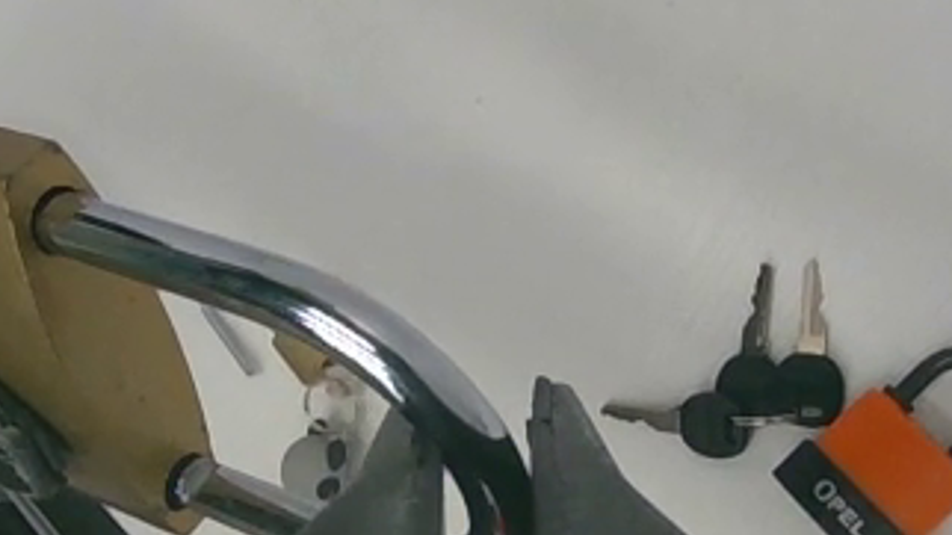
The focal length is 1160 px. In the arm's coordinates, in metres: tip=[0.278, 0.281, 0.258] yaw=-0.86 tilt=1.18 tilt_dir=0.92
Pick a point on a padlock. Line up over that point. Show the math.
Padlock: pixel (876, 480)
Where the gripper would land: (492, 407)
Error right in the picture ≈ 0.010 m
Error up in the picture ≈ 0.004 m
Picture right, in the arm's axes = (cos(yaw), sin(yaw)) = (cos(-0.86), sin(-0.86)) = (0.652, -0.758)
Picture up, in the arm's axes = (-sin(yaw), cos(yaw)) = (0.758, 0.652)
Move = error right × picture right + error up × picture up = 0.010 × (0.652, -0.758) + 0.004 × (0.758, 0.652) = (0.010, -0.005) m
Target = tip + move = (0.278, 0.281) + (0.010, -0.005) = (0.288, 0.276) m
Distance to move = √(0.010² + (-0.005)²) = 0.011 m
Lined up before the move (within 0.02 m)? 0.011 < 0.02, so yes
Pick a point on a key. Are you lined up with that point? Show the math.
Key: pixel (811, 388)
Where the gripper would land: (492, 407)
Error right in the picture ≈ -0.010 m (as if seen from straight overhead; perspective puts the point's pixel right of the landing spot)
Error up in the picture ≈ 0.035 m
Picture right, in the arm's axes = (cos(yaw), sin(yaw)) = (cos(-0.86), sin(-0.86)) = (0.652, -0.758)
Picture up, in the arm's axes = (-sin(yaw), cos(yaw)) = (0.758, 0.652)
Move = error right × picture right + error up × picture up = -0.010 × (0.652, -0.758) + 0.035 × (0.758, 0.652) = (0.020, 0.030) m
Target = tip + move = (0.278, 0.281) + (0.020, 0.030) = (0.298, 0.311) m
Distance to move = √(0.020² + 0.030²) = 0.036 m
Lined up (within 0.02 m)? 0.036 ≥ 0.02, so no
